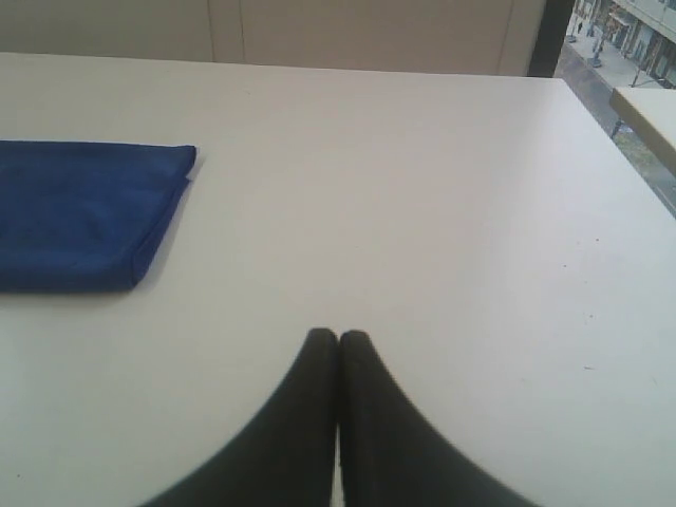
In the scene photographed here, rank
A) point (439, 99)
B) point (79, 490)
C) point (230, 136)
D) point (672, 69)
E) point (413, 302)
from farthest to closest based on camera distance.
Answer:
point (672, 69)
point (439, 99)
point (230, 136)
point (413, 302)
point (79, 490)

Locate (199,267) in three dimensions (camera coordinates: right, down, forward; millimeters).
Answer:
(-99, 27, 377)

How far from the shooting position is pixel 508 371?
1.016 ft

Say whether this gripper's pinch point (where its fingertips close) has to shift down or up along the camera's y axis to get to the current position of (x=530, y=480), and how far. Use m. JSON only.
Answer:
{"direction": "down", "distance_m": 0.090}

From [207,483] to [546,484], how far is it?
24.5 cm

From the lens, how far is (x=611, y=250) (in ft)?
1.330

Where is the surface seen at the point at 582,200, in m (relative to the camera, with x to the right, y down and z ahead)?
(0.217, -0.027, 0.462)

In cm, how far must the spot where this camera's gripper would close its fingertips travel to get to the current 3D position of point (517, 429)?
20.0

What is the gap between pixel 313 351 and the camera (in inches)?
4.11

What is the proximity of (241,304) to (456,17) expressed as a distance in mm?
752

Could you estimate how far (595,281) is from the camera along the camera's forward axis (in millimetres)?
377

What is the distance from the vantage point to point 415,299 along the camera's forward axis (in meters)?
0.356

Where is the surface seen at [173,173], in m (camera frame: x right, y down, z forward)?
(-0.143, -0.050, 0.459)

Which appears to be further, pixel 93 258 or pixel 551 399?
pixel 93 258

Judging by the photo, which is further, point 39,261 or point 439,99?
point 439,99

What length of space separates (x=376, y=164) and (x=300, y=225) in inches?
4.84

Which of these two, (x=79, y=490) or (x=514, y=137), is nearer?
(x=79, y=490)

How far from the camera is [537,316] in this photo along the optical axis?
0.347 metres

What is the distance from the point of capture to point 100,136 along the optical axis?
0.532 metres

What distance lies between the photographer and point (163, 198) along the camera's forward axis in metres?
0.430

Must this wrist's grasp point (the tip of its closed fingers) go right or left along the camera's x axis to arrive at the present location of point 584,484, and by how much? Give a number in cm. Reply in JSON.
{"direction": "right", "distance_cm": 12.1}

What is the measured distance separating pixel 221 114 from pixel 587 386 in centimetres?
44.9

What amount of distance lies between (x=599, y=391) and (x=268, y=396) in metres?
0.188

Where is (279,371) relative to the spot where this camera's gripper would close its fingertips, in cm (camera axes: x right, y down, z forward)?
(-3.3, 5.0, 18.5)

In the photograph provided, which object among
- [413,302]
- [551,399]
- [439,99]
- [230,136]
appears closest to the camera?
[551,399]

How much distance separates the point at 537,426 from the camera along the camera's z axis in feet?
0.922

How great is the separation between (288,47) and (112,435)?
0.791 m
